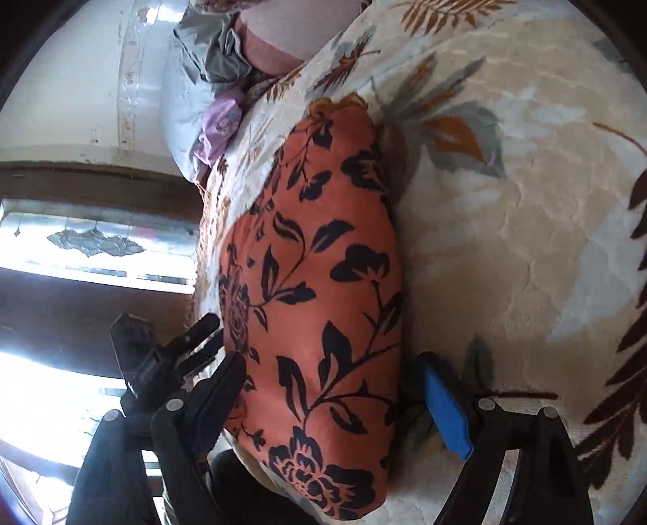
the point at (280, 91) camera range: 38.5 centimetres.
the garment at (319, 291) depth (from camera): 12.9 centimetres.
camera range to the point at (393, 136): 16.1 centimetres.
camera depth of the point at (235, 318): 22.5 centimetres.
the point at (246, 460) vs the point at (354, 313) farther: The point at (246, 460).
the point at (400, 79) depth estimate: 15.2 centimetres.
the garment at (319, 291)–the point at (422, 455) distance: 11.0 centimetres.
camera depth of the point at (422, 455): 10.7 centimetres.
